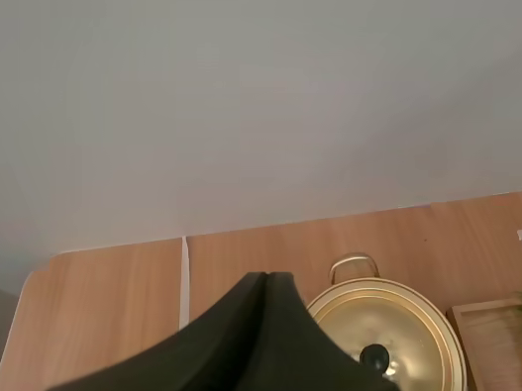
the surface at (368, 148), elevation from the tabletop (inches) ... 6
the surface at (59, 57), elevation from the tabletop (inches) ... 12
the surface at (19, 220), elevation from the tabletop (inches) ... 4
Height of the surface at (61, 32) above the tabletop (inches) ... 13
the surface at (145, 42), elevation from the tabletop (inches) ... 12
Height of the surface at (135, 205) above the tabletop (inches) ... 4
